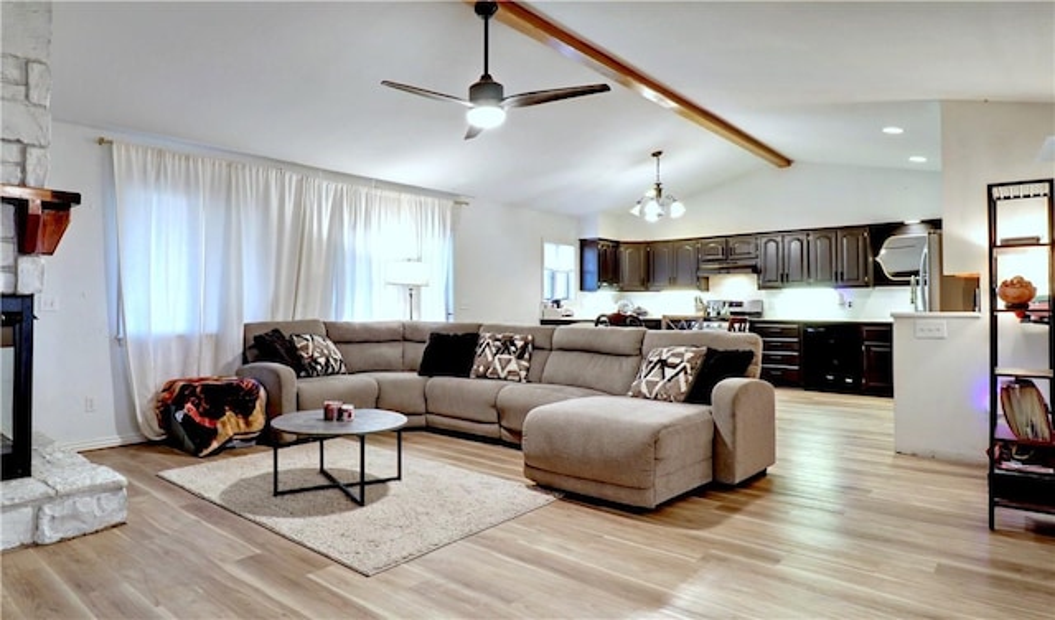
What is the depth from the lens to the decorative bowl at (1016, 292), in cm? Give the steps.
Opposite edges: (996, 291), (1036, 291)
Actual size across the line of sight ≈ 21.2 cm
Size in the image = 1036 − 996 = 40 px
Focal length ≈ 610 px
Distance = focal length × actual size / size in the image = 610 × 21.2 / 40 = 323.3 cm
